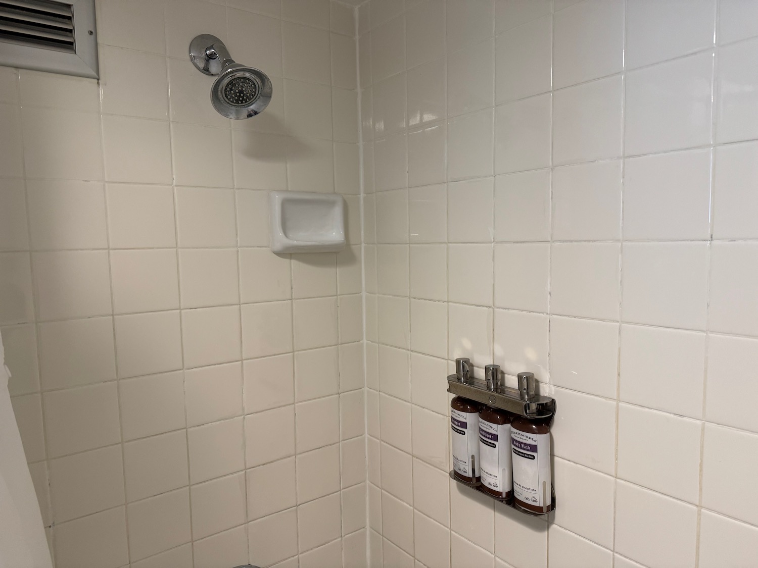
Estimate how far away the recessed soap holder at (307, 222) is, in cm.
139.2
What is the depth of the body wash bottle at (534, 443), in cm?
98.9
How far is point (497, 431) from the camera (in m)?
1.053
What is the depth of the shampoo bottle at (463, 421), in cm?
112.6
